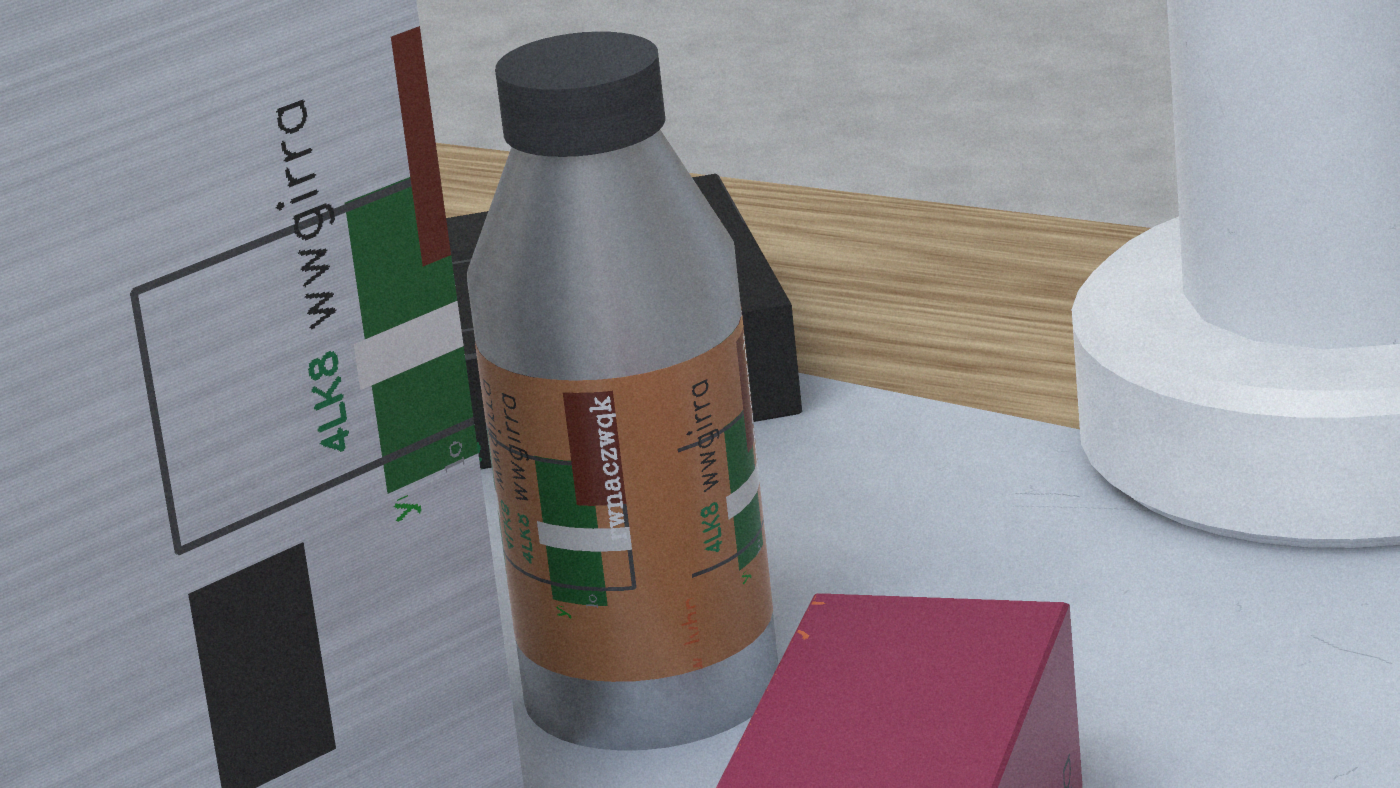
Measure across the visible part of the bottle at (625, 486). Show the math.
Physical size ≈ 13.7 cm
Endpoints: (574, 33), (655, 748)
Size in pixels = sqrt((655 - 574)^2 + (748 - 33)^2) = 720 px
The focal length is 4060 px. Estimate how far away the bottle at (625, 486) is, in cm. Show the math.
Distance from the camera = focal length * physical size / size in pixels = 4060 * 13.7 / 720 = 77.3 cm
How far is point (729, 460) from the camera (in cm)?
75.9
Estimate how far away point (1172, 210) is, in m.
3.44
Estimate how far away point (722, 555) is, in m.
0.76
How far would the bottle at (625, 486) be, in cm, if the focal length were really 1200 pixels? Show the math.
Distance from the camera = focal length * physical size / size in pixels = 1200 * 13.7 / 720 = 22.8 cm
